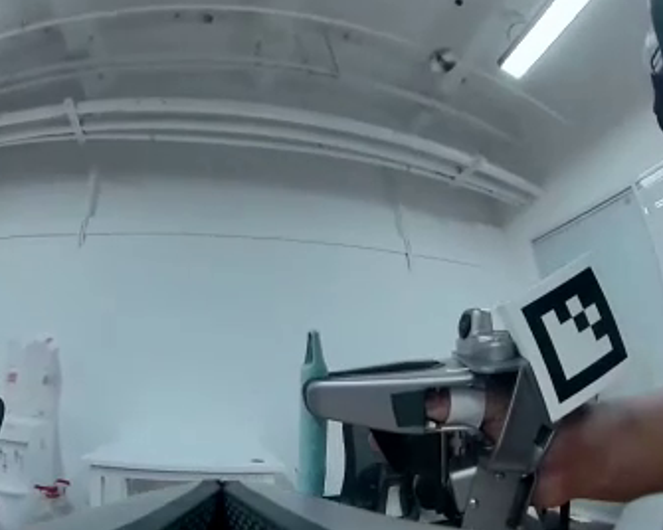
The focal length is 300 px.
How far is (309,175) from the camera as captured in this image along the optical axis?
2.505 m

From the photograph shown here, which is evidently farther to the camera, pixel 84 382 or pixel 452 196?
pixel 452 196

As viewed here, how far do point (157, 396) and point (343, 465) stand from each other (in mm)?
1260

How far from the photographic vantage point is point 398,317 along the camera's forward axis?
2.277 m

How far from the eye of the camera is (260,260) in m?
2.003

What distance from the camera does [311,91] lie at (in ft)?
8.311

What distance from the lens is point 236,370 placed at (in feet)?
5.389

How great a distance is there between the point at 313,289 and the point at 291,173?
986 millimetres

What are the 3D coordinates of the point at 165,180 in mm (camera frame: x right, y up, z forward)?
(-1147, 676, 1988)

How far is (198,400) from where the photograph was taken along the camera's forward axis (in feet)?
4.854

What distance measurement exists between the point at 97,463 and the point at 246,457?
680 mm

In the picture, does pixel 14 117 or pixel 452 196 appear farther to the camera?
pixel 452 196

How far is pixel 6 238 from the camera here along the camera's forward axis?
1.328 meters

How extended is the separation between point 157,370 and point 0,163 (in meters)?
2.275

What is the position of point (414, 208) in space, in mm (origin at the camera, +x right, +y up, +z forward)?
(729, 496, 2828)

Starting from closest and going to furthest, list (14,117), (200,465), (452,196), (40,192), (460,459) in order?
(460,459) → (200,465) → (14,117) → (40,192) → (452,196)

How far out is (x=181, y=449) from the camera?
3.764 ft

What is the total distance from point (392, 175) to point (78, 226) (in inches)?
103.32

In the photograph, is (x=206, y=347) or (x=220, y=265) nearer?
(x=206, y=347)

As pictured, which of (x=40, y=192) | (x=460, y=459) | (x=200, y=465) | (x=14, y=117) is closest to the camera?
(x=460, y=459)

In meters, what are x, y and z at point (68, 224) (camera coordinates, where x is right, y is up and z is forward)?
(-1.731, 0.398, 1.564)

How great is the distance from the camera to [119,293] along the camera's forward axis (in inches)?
60.16

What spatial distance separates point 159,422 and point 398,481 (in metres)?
1.327
